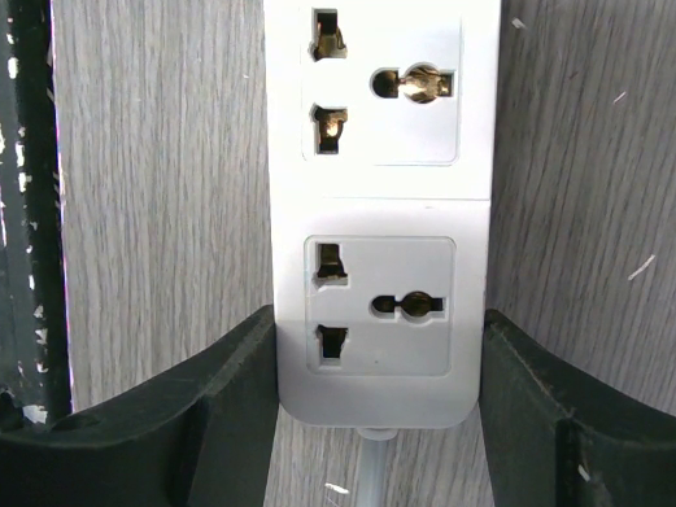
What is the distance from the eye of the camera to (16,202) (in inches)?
7.17

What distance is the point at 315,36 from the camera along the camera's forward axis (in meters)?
0.117

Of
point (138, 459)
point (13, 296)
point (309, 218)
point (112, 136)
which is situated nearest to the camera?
point (138, 459)

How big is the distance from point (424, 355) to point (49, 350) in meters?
0.137

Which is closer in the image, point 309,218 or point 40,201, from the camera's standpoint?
point 309,218

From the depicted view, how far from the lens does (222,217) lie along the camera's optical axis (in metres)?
0.172

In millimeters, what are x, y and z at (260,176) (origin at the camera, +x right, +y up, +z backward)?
(-22, 22, -166)

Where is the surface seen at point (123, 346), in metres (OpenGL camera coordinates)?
(-0.070, -0.031, -0.193)

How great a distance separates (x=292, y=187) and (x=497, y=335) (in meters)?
0.055

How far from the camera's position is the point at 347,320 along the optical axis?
130 millimetres

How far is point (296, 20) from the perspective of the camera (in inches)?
4.54

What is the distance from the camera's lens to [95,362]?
0.197 m

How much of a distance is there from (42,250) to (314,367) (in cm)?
10.8

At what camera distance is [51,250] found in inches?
7.40

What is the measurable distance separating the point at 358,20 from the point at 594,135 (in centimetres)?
7.4

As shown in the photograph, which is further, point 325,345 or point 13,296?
point 13,296

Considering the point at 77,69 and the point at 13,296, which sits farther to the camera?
the point at 13,296

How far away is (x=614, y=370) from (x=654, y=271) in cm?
3.3

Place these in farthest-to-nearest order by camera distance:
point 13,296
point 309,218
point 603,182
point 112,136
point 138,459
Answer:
1. point 13,296
2. point 112,136
3. point 603,182
4. point 309,218
5. point 138,459

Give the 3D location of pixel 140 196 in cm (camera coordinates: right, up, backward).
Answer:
(-5.9, 1.7, -17.5)

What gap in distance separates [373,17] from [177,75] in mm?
71

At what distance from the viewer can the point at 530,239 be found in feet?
0.516

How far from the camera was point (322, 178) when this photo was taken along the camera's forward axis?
122 millimetres
